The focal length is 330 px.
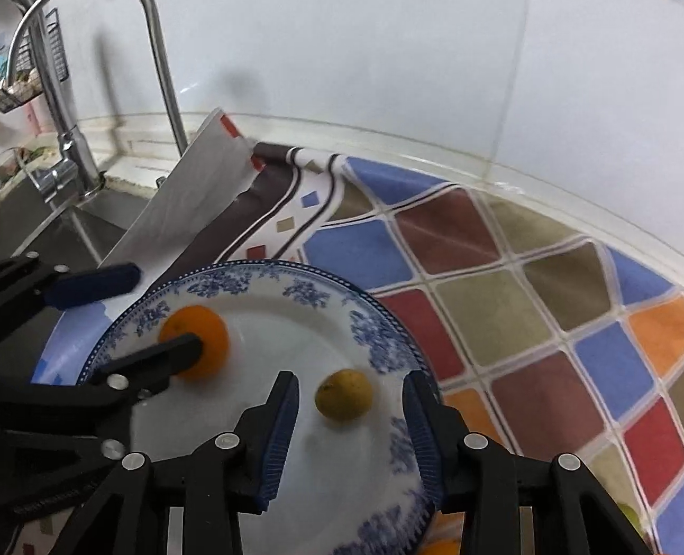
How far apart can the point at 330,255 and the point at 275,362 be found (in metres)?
0.09

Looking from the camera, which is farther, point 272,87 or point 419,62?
point 272,87

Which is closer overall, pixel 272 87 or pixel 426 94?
pixel 426 94

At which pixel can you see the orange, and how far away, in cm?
[203,335], 15.6 cm

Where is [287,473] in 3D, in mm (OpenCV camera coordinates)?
(-27, 96, 137)

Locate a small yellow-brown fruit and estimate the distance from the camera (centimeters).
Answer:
[345,396], 14.7 centimeters

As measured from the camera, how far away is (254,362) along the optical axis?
0.18m

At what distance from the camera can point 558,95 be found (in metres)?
0.16

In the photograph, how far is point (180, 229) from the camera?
0.785ft

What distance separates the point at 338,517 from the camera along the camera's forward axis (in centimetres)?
12.1

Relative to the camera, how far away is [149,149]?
14.47 inches

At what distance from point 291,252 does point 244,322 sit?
6.9cm

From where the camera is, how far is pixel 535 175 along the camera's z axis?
0.21 metres

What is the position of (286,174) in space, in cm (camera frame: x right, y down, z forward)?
(-5.1, -9.5, 28.7)

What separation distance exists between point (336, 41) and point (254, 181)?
14.8 cm

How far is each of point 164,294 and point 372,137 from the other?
0.663ft

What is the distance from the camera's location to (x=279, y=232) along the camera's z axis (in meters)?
0.26

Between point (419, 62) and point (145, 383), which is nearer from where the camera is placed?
point (145, 383)

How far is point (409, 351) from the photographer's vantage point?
0.567ft
